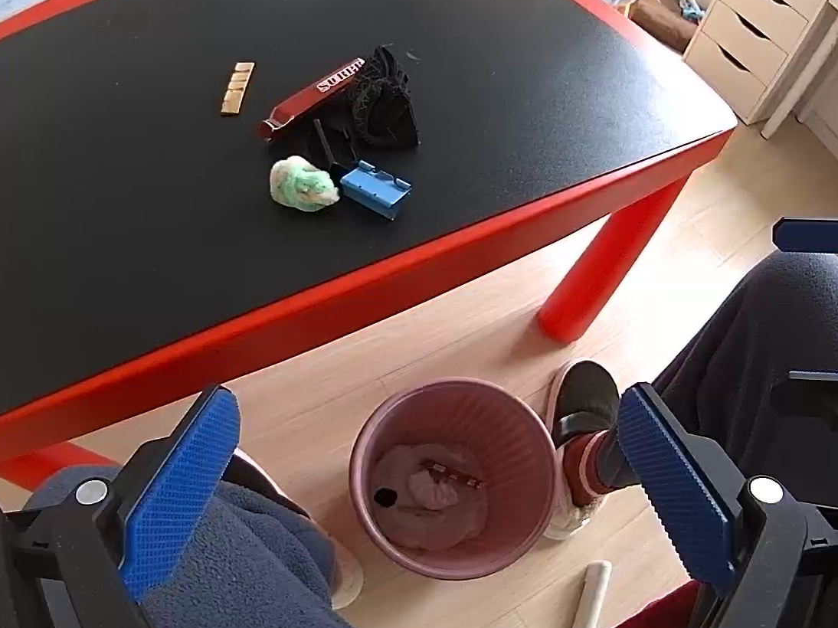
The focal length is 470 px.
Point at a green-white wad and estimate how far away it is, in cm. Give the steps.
Position in the image: (302, 183)
Edge pixels: (290, 208), (315, 167)
Size in the image = sqrt((315 - 290)**2 + (208 - 167)**2) = 48 px
True size ~ 2.4 cm
Distance from the camera = focal length * true size / size in the image = 470 * 2.4 / 48 = 23.5 cm
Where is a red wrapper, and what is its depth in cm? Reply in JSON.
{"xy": [316, 93], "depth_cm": 27.4}
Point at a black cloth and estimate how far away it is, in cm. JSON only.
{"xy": [383, 110], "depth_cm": 25.9}
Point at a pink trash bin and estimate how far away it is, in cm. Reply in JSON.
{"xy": [504, 419], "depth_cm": 49.8}
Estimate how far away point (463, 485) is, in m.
0.58
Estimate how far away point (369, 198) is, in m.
0.23
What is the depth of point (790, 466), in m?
0.20
